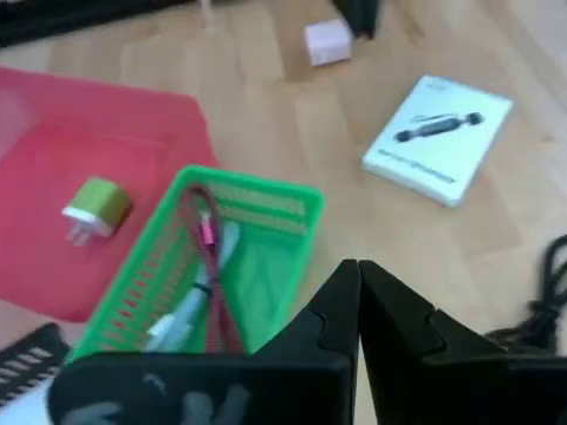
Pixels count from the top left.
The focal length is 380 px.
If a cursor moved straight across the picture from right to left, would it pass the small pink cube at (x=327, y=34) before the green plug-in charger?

yes

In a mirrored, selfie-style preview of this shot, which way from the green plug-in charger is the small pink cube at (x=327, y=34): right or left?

left

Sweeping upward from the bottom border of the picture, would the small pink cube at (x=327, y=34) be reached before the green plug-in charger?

no

